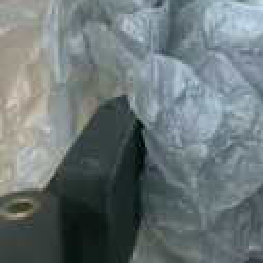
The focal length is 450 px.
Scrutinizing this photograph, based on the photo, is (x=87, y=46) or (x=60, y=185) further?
(x=87, y=46)

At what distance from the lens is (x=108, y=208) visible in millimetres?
71

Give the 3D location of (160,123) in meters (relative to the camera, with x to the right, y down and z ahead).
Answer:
(0.005, -0.002, 0.081)

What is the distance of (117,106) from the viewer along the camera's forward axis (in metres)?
0.090

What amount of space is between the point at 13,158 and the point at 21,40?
35 millimetres

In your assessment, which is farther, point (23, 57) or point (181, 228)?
point (23, 57)

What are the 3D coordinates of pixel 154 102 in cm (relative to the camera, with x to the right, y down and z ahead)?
(0.4, -0.5, 8.2)

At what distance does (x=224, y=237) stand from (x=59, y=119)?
46 millimetres

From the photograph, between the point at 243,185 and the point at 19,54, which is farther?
the point at 19,54

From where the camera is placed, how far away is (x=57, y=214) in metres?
0.065

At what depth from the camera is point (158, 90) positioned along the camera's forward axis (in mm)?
82

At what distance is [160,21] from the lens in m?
0.085

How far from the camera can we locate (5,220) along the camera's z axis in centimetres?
6.5

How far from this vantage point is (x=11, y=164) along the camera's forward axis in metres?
0.128

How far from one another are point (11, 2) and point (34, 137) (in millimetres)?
49

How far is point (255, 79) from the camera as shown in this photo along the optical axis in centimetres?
8.2
